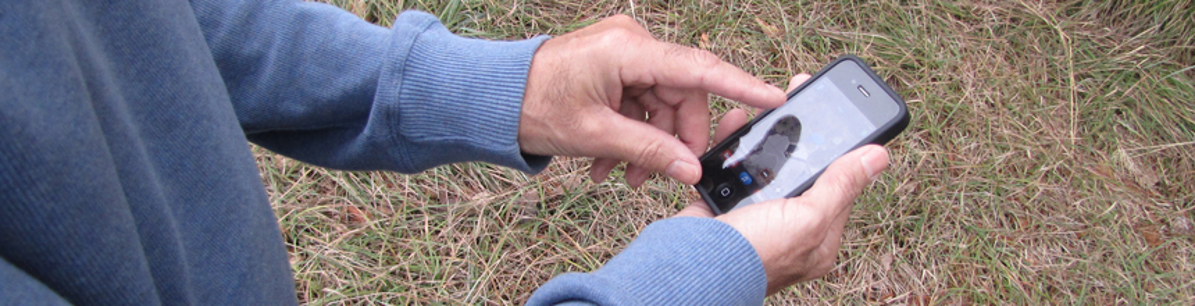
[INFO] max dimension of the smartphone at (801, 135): 5 inches.
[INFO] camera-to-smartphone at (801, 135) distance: 17 inches.
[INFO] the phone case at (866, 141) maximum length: 5 inches.
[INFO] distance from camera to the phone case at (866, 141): 16 inches.
